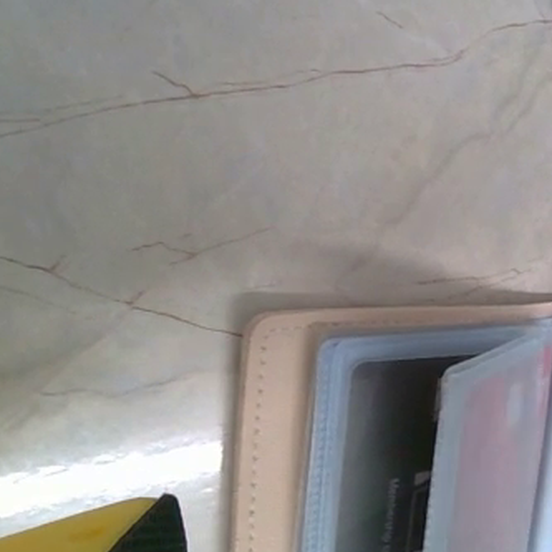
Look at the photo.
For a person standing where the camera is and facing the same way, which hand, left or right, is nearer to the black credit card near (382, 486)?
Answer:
right
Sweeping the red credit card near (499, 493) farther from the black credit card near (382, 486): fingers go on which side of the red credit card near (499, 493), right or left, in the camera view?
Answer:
left
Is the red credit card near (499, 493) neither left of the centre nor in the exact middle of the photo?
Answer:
yes
